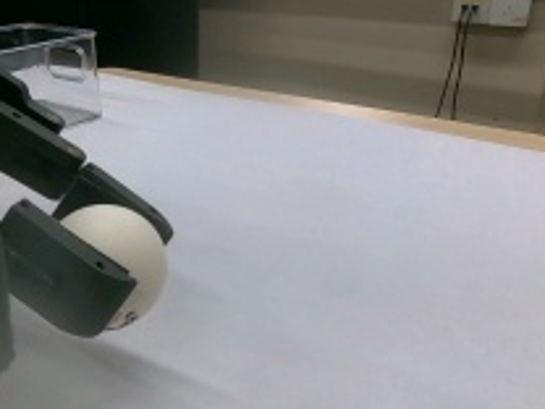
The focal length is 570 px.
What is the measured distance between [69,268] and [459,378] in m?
0.14

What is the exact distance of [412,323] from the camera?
241 millimetres

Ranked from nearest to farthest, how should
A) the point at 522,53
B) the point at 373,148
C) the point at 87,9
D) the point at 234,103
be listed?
the point at 373,148 → the point at 234,103 → the point at 87,9 → the point at 522,53

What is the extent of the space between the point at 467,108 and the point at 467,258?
1.38 m

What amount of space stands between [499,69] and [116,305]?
5.009 feet

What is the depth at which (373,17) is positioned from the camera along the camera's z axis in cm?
160.4

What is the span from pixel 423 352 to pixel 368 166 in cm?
18.8

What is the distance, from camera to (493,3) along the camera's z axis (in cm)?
143.2

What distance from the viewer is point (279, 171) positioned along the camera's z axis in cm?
38.4

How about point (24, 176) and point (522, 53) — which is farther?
point (522, 53)

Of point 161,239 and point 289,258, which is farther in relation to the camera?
point 289,258

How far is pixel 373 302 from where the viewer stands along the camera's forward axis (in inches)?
9.99

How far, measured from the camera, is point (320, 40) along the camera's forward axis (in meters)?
1.71

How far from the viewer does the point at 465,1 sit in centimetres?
146.0

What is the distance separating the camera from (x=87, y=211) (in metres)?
0.18

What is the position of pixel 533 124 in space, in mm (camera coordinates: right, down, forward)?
(663, -204, 1510)

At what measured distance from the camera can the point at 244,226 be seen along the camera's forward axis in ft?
1.04

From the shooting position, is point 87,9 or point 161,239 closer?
point 161,239

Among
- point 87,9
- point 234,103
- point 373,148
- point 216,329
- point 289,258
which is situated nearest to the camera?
point 216,329

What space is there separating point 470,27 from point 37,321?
148.2 centimetres

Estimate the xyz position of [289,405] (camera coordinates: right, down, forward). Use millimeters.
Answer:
(6, 70, 199)

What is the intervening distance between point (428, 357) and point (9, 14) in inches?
36.96

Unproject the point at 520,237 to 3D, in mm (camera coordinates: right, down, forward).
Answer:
(128, 17, 306)
